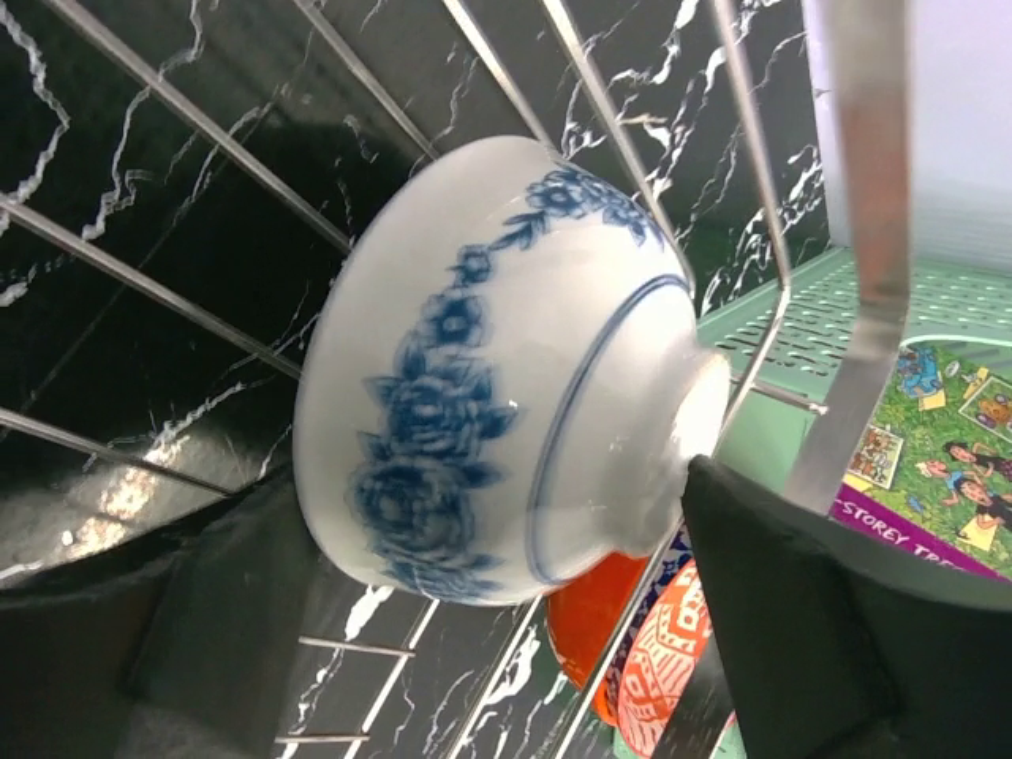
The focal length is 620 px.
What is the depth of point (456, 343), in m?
0.10
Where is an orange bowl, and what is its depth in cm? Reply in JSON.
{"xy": [666, 652], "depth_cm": 23.0}
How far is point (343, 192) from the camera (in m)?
0.16
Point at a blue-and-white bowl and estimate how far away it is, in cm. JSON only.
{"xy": [511, 394], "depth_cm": 10.5}
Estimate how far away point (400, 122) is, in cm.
16.7
